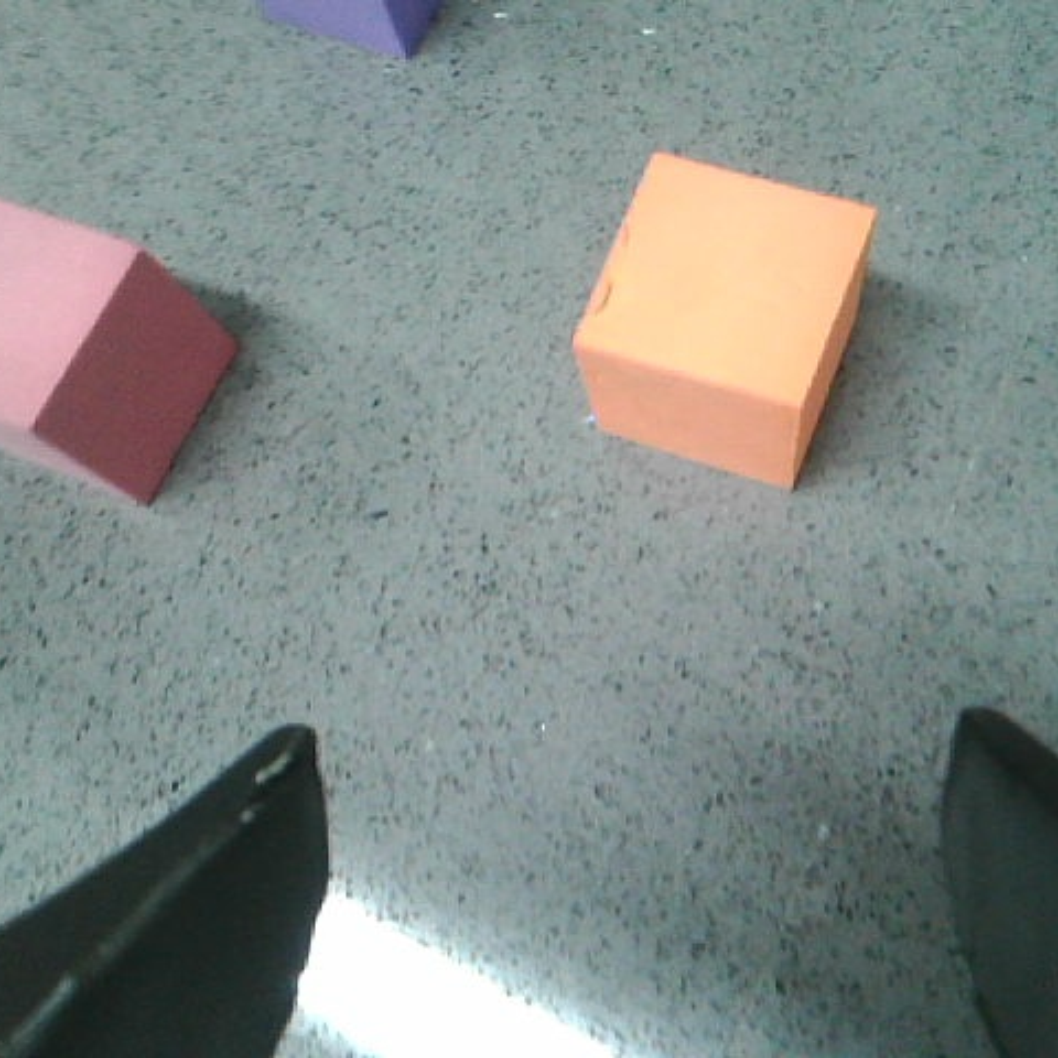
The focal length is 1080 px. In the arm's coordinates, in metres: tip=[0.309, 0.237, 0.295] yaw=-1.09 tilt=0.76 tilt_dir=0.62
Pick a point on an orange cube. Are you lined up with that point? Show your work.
Orange cube: pixel (724, 303)
Spot straight below the gripper: (753, 890)
Gap right in the picture ~ 0.004 m
Gap up in the picture ~ 0.135 m
Picture right, in the arm's axes = (cos(yaw), sin(yaw)) = (cos(-1.09), sin(-1.09)) = (0.462, -0.887)
Picture up, in the arm's axes = (-sin(yaw), cos(yaw)) = (0.887, 0.462)
Move = gap right * picture right + gap up * picture up = 0.004 * (0.462, -0.887) + 0.135 * (0.887, 0.462) = (0.122, 0.059) m
Goal = tip + move = (0.309, 0.237) + (0.122, 0.059) = (0.431, 0.296) m
Distance to move = sqrt(0.122**2 + 0.059**2) = 0.136 m
Lined up (within 0.02 m)? 0.136 >= 0.02, so no
